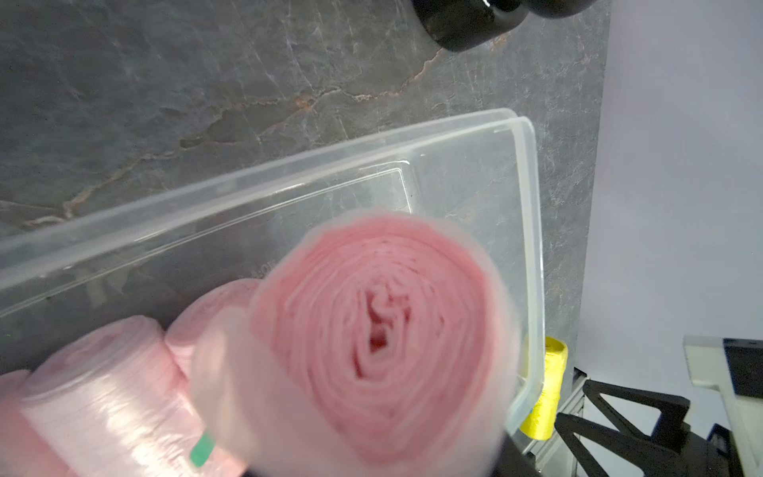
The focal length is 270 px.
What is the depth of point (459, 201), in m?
0.26
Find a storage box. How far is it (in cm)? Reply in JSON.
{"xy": [133, 259], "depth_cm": 13.3}
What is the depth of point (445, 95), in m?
0.23
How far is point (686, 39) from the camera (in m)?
0.33
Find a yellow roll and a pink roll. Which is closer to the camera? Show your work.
Yellow roll: pixel (539, 423), depth ≈ 36.1 cm
Pink roll: pixel (234, 293), depth ≈ 13.7 cm
Depths: 13.7 < 36.1
Answer: pink roll
